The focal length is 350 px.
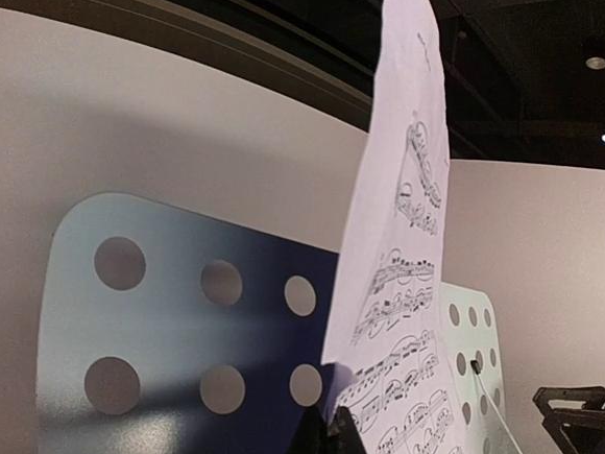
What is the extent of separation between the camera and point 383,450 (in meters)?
0.139

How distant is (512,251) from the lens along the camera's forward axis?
63.4 cm

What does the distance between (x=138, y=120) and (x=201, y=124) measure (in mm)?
102

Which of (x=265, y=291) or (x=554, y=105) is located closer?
(x=265, y=291)

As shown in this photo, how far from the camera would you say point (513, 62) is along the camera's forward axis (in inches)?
88.55

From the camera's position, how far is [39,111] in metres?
0.355

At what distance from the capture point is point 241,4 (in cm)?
196.0

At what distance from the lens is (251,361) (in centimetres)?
13.9

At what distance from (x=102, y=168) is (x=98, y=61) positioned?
6.16 inches

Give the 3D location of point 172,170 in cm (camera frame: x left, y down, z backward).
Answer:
(18.9, -8.2, -48.3)

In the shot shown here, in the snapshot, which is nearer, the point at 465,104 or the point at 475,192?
the point at 475,192

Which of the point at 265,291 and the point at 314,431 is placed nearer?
the point at 314,431

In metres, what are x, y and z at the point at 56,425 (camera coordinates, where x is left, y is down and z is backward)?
(0.081, 0.062, -0.082)

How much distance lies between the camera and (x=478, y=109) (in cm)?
299.0

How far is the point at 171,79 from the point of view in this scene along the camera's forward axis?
476 millimetres

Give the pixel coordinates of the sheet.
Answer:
[396,293]

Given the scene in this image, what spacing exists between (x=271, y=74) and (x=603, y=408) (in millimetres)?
2737

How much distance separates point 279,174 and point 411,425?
495 mm
